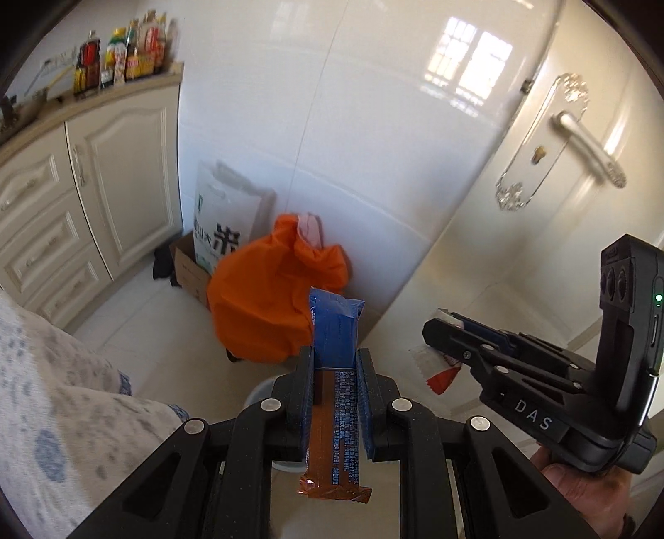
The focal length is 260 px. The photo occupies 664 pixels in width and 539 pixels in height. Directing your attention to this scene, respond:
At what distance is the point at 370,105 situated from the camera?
0.427m

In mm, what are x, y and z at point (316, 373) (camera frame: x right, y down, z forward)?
(-8, 36, 109)

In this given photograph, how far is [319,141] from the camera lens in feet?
1.756

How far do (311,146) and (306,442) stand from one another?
624 millimetres

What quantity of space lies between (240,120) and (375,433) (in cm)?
78.2

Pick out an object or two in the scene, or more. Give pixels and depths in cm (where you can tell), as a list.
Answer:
- silver handle (581,140)
- white printed sack (220,223): 70.1 cm
- cardboard box (189,269): 88.2 cm
- orange bag (265,307): 59.7 cm

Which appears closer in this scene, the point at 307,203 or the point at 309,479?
the point at 309,479

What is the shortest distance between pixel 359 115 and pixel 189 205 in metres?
0.828

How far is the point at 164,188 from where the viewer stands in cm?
80.0

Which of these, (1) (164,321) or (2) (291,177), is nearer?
(2) (291,177)

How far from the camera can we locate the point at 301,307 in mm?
614

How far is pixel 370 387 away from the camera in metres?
0.087

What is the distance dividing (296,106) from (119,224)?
2.430ft

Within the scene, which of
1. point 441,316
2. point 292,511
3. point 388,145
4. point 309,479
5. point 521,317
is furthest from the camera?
point 292,511

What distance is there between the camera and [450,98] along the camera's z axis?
34.2 cm

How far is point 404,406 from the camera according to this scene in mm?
74

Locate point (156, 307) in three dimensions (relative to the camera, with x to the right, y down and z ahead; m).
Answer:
(-0.703, 0.064, 0.852)

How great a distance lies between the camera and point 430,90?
349mm
